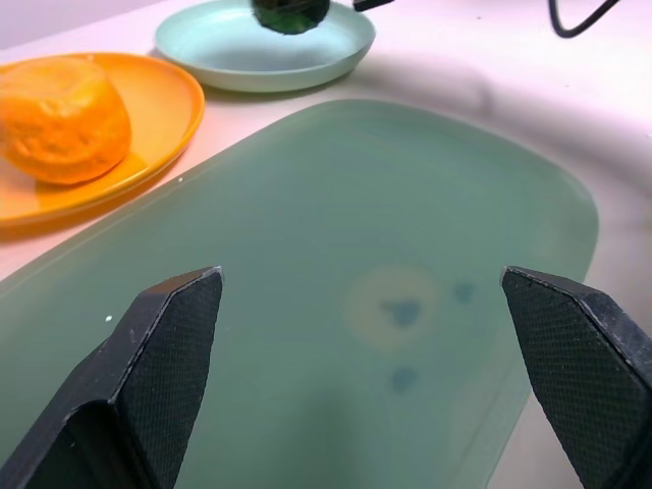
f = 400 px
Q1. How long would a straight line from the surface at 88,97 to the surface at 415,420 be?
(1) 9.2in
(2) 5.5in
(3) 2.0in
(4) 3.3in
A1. (1) 9.2in

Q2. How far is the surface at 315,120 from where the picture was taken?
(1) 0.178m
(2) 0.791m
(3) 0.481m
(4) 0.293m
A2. (4) 0.293m

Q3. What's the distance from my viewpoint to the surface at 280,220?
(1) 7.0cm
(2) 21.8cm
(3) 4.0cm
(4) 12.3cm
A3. (2) 21.8cm

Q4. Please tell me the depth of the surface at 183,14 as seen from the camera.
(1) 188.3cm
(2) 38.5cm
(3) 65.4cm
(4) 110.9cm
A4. (2) 38.5cm

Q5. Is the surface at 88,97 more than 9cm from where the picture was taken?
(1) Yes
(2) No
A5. (1) Yes

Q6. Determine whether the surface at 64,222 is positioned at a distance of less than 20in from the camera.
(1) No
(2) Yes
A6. (2) Yes

